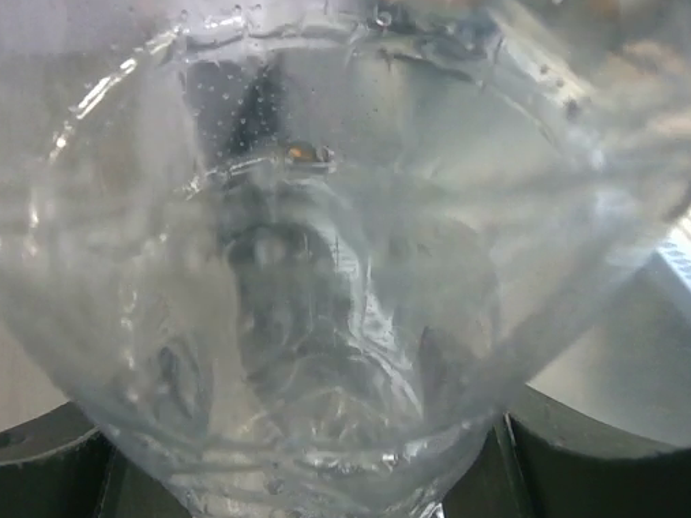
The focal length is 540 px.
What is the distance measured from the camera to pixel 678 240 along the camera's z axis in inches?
23.47

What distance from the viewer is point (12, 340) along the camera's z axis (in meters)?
0.411

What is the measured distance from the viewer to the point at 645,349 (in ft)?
1.673

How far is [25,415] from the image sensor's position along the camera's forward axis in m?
0.377

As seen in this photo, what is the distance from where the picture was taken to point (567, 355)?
0.491 meters

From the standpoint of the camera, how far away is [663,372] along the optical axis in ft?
1.631

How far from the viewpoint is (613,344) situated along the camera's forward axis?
508mm

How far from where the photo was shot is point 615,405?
467 mm
